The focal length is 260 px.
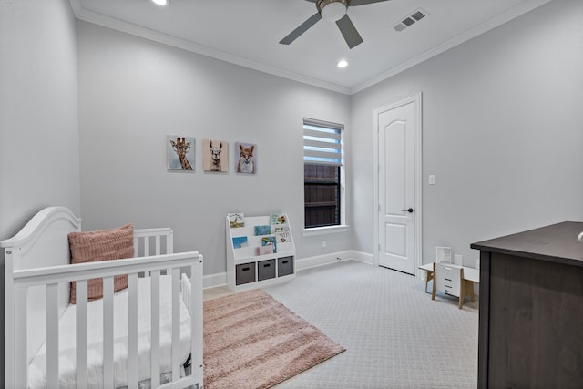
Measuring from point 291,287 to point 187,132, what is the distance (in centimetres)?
209

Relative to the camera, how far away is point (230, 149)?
3.13 metres

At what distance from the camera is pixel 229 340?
193 cm

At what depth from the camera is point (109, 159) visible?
2479mm

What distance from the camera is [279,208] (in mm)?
3516

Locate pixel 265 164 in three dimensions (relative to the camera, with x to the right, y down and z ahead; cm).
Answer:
(-34, -39, 340)

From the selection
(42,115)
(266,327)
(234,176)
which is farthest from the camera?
(234,176)

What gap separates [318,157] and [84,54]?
2864 millimetres

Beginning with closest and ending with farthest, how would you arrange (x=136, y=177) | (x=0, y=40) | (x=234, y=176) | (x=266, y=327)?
(x=0, y=40) < (x=266, y=327) < (x=136, y=177) < (x=234, y=176)

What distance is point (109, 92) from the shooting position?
2475 mm

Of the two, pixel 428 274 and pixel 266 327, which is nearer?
pixel 266 327

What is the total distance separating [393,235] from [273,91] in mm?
2524

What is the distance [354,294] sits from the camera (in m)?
2.77

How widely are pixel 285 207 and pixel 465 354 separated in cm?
238

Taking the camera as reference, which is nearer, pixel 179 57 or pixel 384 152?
pixel 179 57

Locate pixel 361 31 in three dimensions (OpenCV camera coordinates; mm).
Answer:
(715, -1673, 2682)

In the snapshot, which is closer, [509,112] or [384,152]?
[509,112]

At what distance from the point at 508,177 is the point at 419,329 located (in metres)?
1.67

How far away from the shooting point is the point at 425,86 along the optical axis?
3.15 metres

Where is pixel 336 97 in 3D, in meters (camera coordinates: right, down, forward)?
(0.70, -1.50, 4.05)

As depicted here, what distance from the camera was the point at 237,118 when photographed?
3188 millimetres

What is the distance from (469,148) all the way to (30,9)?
3.56 metres

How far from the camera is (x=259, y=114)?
335cm
